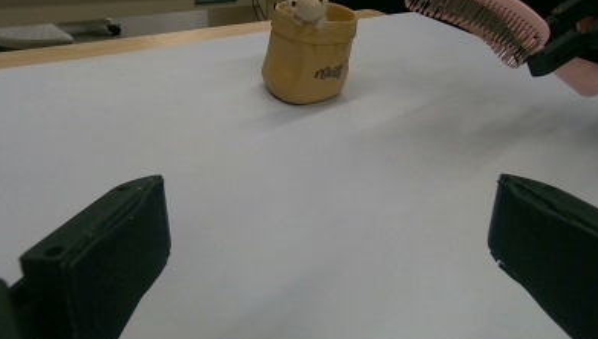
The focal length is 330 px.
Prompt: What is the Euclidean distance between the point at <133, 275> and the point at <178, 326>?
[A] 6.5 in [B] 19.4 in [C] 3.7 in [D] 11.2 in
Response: [C] 3.7 in

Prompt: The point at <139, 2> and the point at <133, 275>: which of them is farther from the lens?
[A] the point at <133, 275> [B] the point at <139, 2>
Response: [B] the point at <139, 2>

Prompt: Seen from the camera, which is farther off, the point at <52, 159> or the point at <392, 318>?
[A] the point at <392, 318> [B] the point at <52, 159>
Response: [B] the point at <52, 159>

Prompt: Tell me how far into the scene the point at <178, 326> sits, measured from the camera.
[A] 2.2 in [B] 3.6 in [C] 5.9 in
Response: [C] 5.9 in

